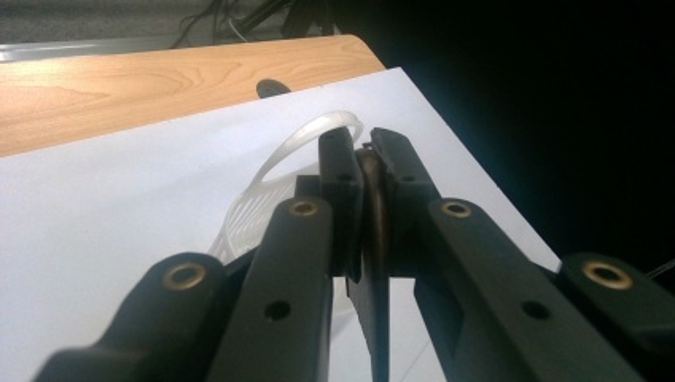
What is the range offset of the surface at (284, 155) behind the surface at (347, 206), in metres? Return JSON.
Answer:
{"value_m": 0.092}
If I'm looking through this camera, how far away is the surface at (136, 253), in metres? Return JSON.
Answer:
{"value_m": 0.238}
Give the depth of the surface at (292, 239) relative to the camera. Report lengths in metres. Return JSON.
Answer:
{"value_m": 0.071}
How far does the camera sit from the surface at (438, 145), in metres? Return JSON.
Answer:
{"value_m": 0.505}
Please tell me the depth of the surface at (245, 105) as seen from the camera. Report lengths in metres. Return JSON.
Answer:
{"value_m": 0.357}
What's the camera depth reading for the surface at (85, 40), in metres? Return JSON.
Answer:
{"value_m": 1.037}
